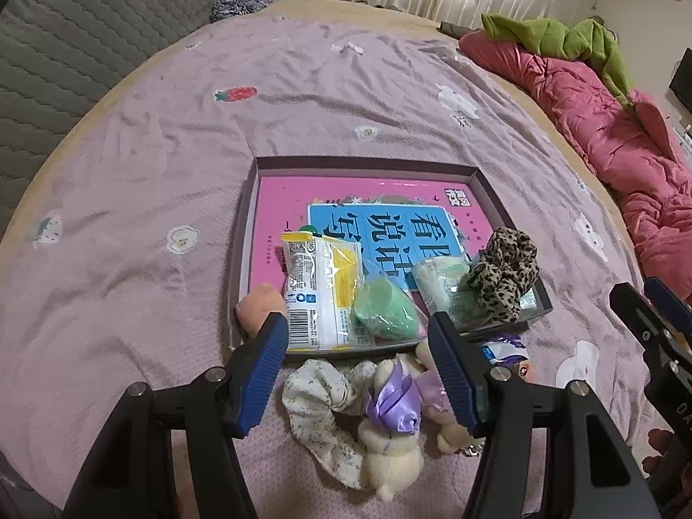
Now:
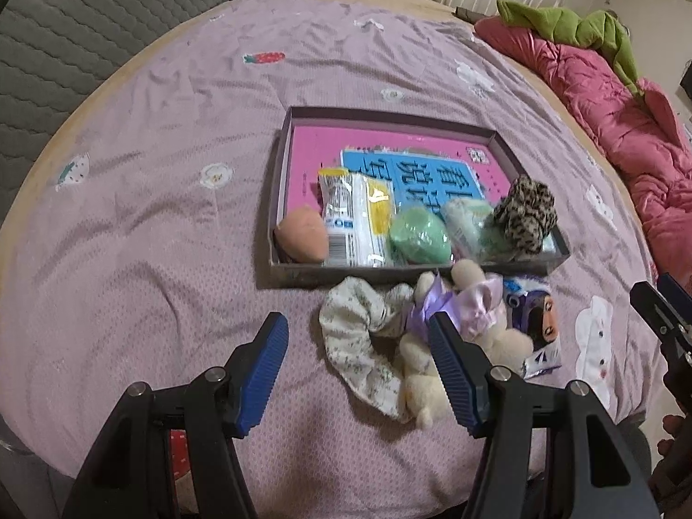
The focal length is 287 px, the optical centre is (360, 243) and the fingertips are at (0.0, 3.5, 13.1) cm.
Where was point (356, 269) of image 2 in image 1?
[316, 352]
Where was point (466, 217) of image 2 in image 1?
[438, 282]
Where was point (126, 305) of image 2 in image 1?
[103, 377]
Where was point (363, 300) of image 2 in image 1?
[323, 382]
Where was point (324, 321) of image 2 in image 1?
[287, 402]
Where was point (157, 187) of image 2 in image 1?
[125, 252]
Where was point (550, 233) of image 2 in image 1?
[531, 288]
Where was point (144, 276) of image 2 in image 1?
[118, 349]
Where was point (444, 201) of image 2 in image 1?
[417, 259]
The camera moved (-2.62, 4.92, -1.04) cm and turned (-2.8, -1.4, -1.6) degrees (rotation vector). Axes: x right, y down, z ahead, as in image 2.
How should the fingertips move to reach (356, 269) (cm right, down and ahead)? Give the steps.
Match in image 1: (316, 352)
Lens distortion: too large to triangulate
Estimated depth ≈ 21.1 cm
Right of the camera = (x - centre x) · depth / focal length = (356 - 360) · 21.1 / 287 = -0.3 cm
Down from the camera = (y - centre y) · depth / focal length = (269 - 243) · 21.1 / 287 = 1.9 cm
From the fingertips = (right, down, depth) - fingertips = (-0.3, 1.9, 21.1) - (0.0, 3.5, 13.1) = (-0.3, -1.6, 8.0) cm
Between the fingers? no
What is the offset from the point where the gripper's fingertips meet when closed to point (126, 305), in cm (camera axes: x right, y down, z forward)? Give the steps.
Match in image 1: (103, 377)
Lens distortion: too large to triangulate
Estimated depth ≈ 17.2 cm
Right of the camera ≈ -19.0 cm
Down from the camera ≈ 5.1 cm
From the fingertips = (right, down, depth) - fingertips = (-19.0, 5.1, 17.2) - (0.0, 3.5, 13.1) = (-19.0, 1.6, 4.1) cm
Between the fingers? no
